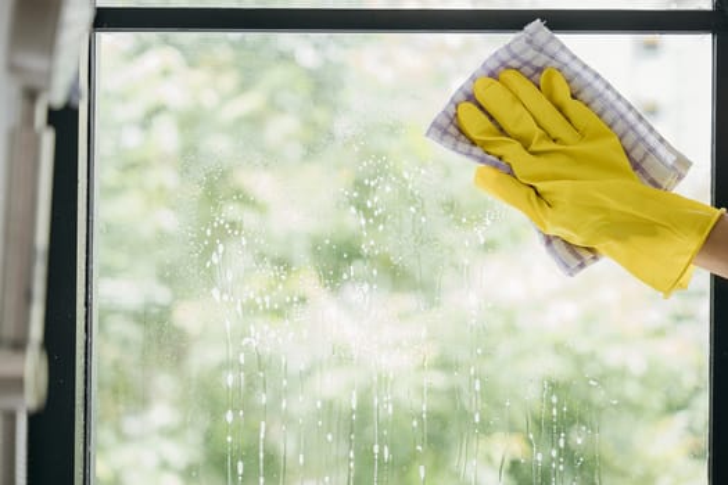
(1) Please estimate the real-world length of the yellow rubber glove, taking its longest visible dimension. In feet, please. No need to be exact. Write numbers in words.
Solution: One foot.
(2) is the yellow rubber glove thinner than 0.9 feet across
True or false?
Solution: True.
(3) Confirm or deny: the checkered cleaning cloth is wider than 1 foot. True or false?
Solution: False.
